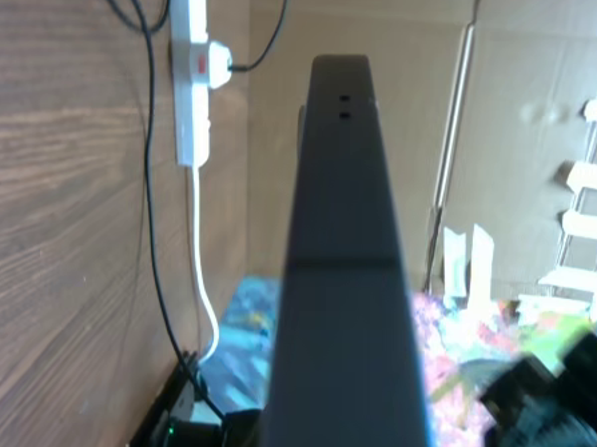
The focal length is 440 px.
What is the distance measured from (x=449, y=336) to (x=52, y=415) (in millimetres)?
931

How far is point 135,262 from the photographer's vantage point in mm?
482

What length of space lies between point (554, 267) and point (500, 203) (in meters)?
0.220

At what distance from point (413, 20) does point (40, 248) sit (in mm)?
789

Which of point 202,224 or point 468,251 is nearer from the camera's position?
point 202,224

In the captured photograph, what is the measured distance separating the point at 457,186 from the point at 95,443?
31.89 inches

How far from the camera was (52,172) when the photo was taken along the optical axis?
336mm

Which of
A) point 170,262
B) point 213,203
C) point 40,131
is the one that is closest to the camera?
point 40,131

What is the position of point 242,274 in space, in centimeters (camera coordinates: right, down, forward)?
(-12.5, 11.6, 100.7)

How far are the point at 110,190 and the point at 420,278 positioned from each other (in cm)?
78.6

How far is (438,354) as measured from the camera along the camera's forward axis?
109.6 cm

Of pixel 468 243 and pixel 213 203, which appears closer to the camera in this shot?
pixel 213 203

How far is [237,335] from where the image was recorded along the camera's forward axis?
1142 millimetres

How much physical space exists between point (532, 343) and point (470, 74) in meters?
0.693

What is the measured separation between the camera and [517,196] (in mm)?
937

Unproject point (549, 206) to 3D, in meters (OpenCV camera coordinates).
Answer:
(0.572, -0.040, 0.936)

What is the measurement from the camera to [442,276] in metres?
1.020

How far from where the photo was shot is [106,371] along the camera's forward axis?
0.438 metres

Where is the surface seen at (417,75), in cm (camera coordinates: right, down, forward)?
(24.7, -30.7, 88.2)

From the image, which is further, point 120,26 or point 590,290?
point 590,290

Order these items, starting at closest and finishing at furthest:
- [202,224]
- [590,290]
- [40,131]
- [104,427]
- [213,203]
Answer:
[40,131]
[104,427]
[202,224]
[213,203]
[590,290]

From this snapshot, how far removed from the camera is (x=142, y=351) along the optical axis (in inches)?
20.36

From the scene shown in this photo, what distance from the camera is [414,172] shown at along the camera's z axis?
37.28 inches
